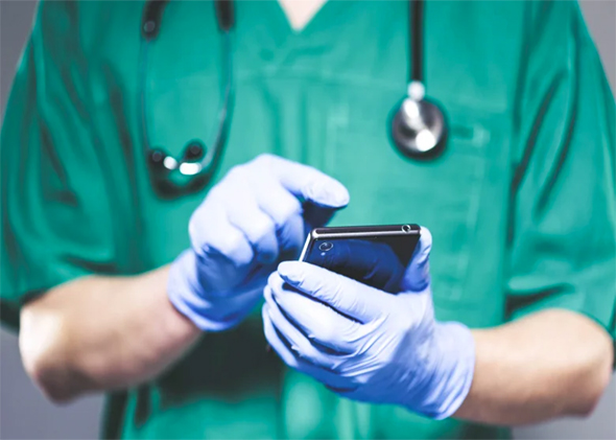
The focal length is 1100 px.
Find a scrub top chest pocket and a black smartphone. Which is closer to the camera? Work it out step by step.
Scrub top chest pocket: pixel (420, 182), depth: about 85.4 cm
Black smartphone: pixel (364, 252), depth: about 73.3 cm
Compare the depths: 73.3 < 85.4
Answer: black smartphone
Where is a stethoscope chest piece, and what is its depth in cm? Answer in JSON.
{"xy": [419, 129], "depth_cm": 85.2}
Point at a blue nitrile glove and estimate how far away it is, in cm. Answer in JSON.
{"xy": [370, 336], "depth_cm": 75.5}
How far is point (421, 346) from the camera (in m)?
0.780
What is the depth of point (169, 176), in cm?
85.1
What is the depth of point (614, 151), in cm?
86.9
